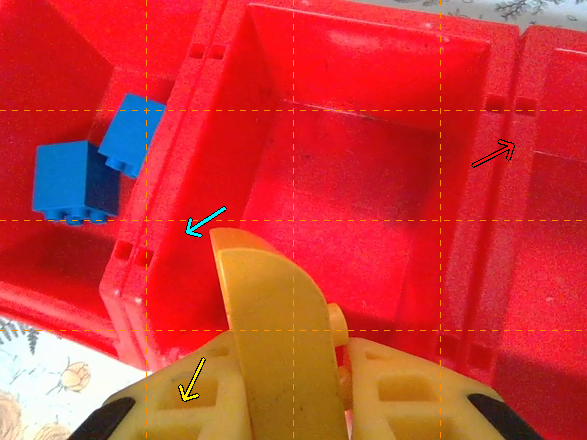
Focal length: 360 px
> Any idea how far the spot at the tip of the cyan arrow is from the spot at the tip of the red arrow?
13.0 centimeters
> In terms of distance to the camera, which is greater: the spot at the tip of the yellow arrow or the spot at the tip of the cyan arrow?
The spot at the tip of the cyan arrow
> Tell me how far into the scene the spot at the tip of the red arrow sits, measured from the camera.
12.6 centimeters
